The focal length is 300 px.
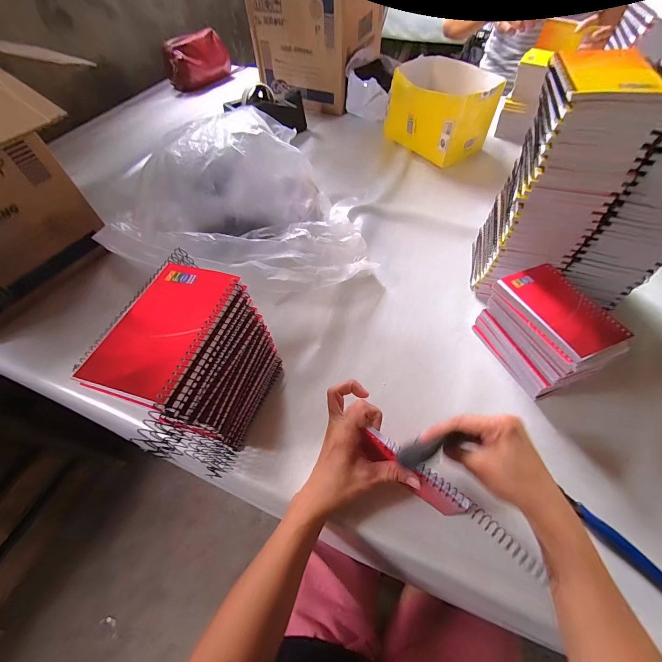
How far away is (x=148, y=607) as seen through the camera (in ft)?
2.87

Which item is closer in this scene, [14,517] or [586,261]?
[586,261]

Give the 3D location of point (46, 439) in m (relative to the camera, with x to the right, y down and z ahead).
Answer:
(-0.852, 0.325, 0.911)

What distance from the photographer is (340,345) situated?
18.24 inches

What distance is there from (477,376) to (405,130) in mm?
621

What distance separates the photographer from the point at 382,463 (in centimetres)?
30.5

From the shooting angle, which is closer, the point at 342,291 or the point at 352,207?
the point at 342,291

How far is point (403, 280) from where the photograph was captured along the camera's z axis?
534mm

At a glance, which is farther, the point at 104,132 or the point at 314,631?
the point at 104,132

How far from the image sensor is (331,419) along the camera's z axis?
0.33m

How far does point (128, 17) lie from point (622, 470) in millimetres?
1635

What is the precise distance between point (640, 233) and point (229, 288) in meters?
0.47

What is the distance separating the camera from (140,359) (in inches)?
9.44

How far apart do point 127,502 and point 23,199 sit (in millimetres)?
1005

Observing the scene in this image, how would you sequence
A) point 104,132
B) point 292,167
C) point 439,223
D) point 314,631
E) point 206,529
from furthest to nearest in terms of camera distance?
point 206,529 > point 104,132 > point 439,223 > point 292,167 > point 314,631

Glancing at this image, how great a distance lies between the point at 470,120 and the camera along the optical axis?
0.66 metres

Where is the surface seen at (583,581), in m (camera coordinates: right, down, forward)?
(0.192, 0.191, 0.231)

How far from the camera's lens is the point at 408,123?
2.326 feet

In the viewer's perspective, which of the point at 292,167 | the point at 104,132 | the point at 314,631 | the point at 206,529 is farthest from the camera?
the point at 206,529

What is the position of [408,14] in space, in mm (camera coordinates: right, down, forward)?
(418, -1715, 1647)

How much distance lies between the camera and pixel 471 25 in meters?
0.89

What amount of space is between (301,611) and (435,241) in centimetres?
61.1

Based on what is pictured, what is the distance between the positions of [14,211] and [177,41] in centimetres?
84.7
